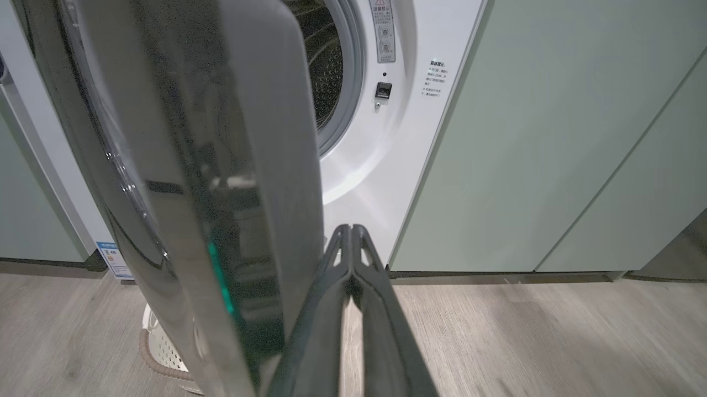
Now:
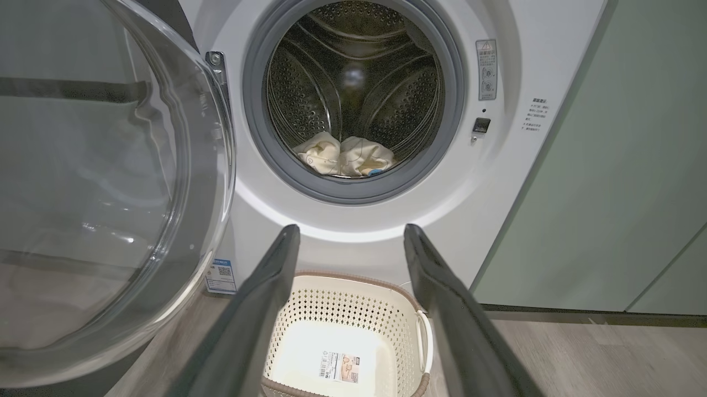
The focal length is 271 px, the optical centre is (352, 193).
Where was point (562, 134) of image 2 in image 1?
[462, 101]
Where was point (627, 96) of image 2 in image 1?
[524, 61]
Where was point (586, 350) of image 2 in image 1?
[500, 307]
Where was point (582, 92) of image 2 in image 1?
[480, 57]
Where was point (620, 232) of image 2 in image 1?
[524, 198]
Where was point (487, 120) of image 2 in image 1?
[388, 85]
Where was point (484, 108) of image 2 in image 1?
[384, 71]
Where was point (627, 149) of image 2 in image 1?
[526, 116]
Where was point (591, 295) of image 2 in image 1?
[502, 257]
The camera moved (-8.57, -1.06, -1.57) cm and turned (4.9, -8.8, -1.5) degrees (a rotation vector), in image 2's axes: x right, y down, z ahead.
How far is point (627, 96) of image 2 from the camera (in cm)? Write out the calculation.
Same point in image 1: (524, 61)
Lens distortion: too large to triangulate
Depth by eye: about 35.2 cm
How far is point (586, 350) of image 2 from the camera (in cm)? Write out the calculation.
Same point in image 1: (500, 307)
Lens distortion: too large to triangulate
Depth by eye: about 62.0 cm
